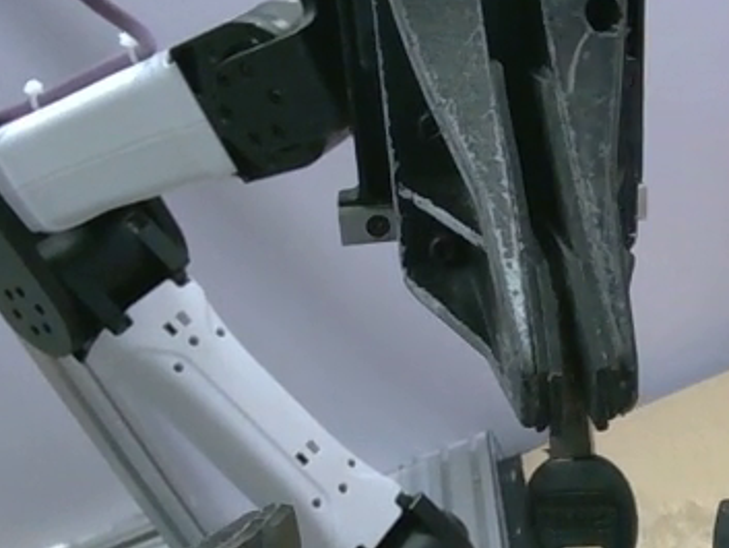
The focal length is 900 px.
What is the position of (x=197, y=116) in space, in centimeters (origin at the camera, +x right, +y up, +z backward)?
(-6.3, 6.0, -36.9)

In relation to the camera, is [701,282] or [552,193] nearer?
[552,193]

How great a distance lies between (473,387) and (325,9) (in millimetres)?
583

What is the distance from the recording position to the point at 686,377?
2.659ft

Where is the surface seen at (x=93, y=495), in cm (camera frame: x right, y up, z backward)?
(-29.2, -24.5, -103.6)

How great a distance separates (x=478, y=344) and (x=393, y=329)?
0.64 m

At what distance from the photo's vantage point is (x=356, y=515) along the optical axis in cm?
52.5

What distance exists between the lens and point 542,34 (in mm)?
180

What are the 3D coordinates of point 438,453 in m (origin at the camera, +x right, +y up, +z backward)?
(0.073, -0.175, -0.868)

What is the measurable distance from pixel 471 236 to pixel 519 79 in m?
0.03

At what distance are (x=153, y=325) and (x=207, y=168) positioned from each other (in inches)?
6.02

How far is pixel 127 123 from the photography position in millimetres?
399

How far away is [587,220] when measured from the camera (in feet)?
0.53

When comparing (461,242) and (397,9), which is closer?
(397,9)

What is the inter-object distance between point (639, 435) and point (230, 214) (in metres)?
0.40

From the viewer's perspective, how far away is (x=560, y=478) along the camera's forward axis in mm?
162

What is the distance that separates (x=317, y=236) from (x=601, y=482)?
643mm

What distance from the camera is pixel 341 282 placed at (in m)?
0.81

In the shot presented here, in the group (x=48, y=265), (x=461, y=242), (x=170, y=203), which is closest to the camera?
(x=461, y=242)

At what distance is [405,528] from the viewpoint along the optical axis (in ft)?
1.76

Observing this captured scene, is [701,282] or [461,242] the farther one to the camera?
[701,282]

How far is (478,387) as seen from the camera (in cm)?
84.1

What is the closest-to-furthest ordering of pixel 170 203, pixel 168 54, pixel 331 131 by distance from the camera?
pixel 331 131, pixel 168 54, pixel 170 203
